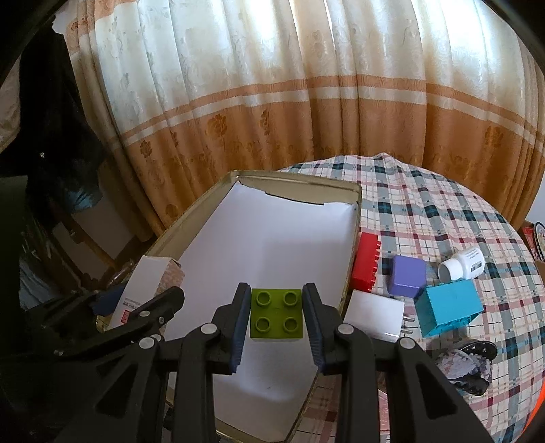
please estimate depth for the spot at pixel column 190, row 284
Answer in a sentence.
The spot at pixel column 190, row 284 lies at roughly 8.5 in from the camera.
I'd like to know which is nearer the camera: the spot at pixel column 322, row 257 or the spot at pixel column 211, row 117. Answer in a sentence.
In the depth comparison of the spot at pixel column 322, row 257 and the spot at pixel column 211, row 117, the closer one is the spot at pixel column 322, row 257.
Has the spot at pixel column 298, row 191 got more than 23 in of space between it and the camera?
No
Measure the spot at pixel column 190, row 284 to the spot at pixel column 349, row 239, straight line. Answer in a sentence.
Measured in 3D, the distance from the spot at pixel column 190, row 284 to the spot at pixel column 349, row 239 is 7.4 in.
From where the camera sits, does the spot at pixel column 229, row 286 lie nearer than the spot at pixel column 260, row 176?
Yes
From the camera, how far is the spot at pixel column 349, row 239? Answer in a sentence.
The range from the camera to the spot at pixel column 349, row 239 is 9.1 in.
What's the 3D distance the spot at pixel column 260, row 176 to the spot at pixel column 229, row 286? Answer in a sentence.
The Euclidean distance from the spot at pixel column 260, row 176 to the spot at pixel column 229, row 286 measures 6.8 in.
